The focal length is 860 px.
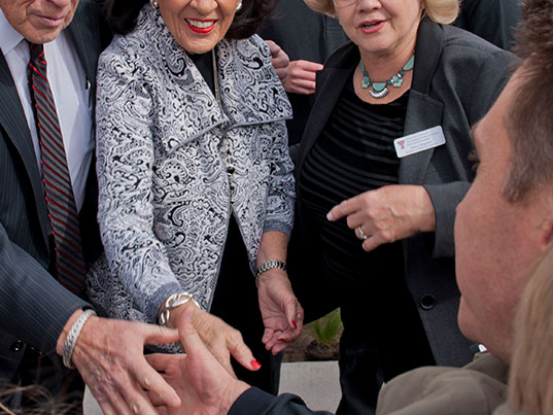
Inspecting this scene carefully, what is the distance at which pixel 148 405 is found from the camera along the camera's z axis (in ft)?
6.06

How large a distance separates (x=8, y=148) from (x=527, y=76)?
4.92ft

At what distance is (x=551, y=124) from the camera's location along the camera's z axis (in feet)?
3.76

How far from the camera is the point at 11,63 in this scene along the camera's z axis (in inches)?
92.2

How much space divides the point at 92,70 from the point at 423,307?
1.20m

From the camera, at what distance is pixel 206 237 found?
2.49m

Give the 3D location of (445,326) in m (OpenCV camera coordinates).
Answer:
(0.44, 0.31, 2.30)

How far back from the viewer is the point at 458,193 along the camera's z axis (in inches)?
87.7

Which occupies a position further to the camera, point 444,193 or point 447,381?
point 444,193

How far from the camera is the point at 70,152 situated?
2.50 metres

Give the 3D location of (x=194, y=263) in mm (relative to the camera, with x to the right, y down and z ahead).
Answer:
(-241, 159, 2480)

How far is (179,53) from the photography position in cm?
250

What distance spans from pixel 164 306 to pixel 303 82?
119cm

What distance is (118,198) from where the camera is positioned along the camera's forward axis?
234 centimetres

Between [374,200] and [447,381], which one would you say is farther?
[374,200]

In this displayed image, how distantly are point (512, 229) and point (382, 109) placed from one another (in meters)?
1.38

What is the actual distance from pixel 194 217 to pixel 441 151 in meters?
0.72

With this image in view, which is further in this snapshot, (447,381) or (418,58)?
(418,58)

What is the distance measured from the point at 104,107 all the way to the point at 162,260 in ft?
1.53

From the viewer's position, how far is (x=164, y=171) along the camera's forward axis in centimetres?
241

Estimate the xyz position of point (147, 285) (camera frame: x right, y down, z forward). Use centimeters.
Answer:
(-34, 20, 225)
